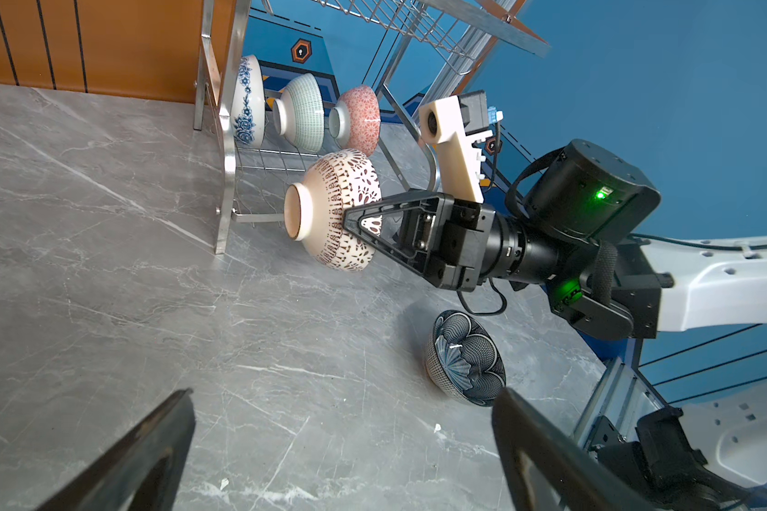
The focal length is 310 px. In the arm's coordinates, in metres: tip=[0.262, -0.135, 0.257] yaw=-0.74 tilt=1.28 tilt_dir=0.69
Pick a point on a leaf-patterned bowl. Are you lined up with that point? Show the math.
Leaf-patterned bowl: at (333, 209)
Going straight down, the gripper lands at: (215, 498)
Offset right in the picture ≈ 0.020 m
Offset up in the picture ≈ 0.162 m
Picture right, in the arm's axes = (cos(yaw), sin(yaw)) = (cos(-0.74), sin(-0.74)) = (0.738, -0.674)
Picture up, in the arm's axes = (-sin(yaw), cos(yaw)) = (0.674, 0.738)
Move = offset right * picture right + offset up * picture up = 0.020 * (0.738, -0.674) + 0.162 * (0.674, 0.738) = (0.124, 0.106) m
Target = tip + move = (0.262, -0.135) + (0.124, 0.106) = (0.386, -0.029) m
Length of the move = sqrt(0.124^2 + 0.106^2) = 0.163 m
Lined up (within 0.02 m)? 0.163 >= 0.02, so no
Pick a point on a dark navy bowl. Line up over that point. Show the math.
Dark navy bowl: at (466, 358)
Going straight down, the gripper lands at: (215, 498)
Offset right in the picture ≈ 0.298 m
Offset up in the picture ≈ 0.157 m
Picture right, in the arm's axes = (cos(yaw), sin(yaw)) = (cos(-0.74), sin(-0.74)) = (0.738, -0.674)
Picture up, in the arm's axes = (-sin(yaw), cos(yaw)) = (0.674, 0.738)
Move = offset right * picture right + offset up * picture up = 0.298 * (0.738, -0.674) + 0.157 * (0.674, 0.738) = (0.326, -0.085) m
Target = tip + move = (0.262, -0.135) + (0.326, -0.085) = (0.588, -0.220) m
Length of the move = sqrt(0.326^2 + (-0.085)^2) = 0.337 m
Lined up before the move (within 0.02 m)? 0.337 >= 0.02, so no
